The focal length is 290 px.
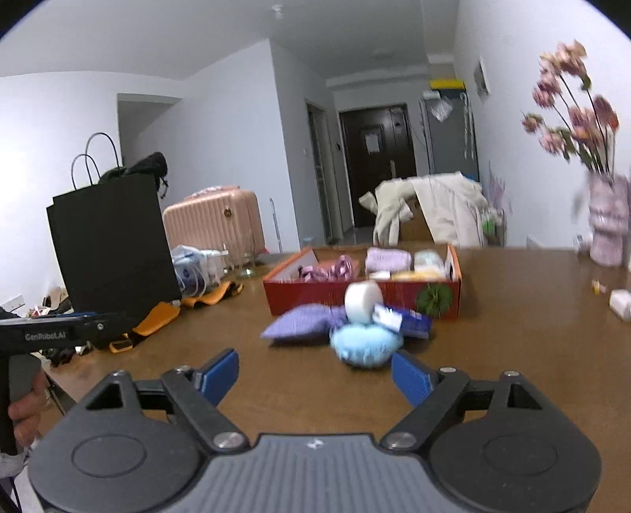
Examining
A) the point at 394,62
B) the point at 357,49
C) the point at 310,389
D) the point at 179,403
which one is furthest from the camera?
the point at 394,62

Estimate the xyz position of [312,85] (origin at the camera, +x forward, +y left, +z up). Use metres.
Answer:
(3.473, 0.064, 2.842)

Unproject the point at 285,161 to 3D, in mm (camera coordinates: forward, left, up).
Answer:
(2869, 327, 1291)

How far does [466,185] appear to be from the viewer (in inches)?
44.16

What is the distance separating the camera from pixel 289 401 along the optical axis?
31.3 centimetres

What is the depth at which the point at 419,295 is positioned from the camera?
410 mm

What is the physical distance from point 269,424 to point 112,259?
0.47 metres

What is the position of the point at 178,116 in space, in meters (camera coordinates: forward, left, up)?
(3.036, 1.787, 2.187)

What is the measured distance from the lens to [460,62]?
2233mm

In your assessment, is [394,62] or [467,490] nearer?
[467,490]

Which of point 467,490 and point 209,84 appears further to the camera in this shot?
point 209,84

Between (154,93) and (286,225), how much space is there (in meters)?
2.35

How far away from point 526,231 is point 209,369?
1.82m

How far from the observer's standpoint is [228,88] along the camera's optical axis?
2711 millimetres

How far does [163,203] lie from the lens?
3.60 meters

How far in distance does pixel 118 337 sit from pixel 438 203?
4.194ft

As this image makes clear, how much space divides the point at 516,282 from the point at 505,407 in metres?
0.56

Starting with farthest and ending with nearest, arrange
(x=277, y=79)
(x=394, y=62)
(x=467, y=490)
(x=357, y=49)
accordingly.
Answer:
(x=394, y=62)
(x=357, y=49)
(x=277, y=79)
(x=467, y=490)

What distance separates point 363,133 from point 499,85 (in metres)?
3.40

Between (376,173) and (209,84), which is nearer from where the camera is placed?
(209,84)

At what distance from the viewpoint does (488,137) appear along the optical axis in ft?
6.48

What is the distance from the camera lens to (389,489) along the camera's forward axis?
0.138ft

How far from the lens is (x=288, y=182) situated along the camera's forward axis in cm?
295.1
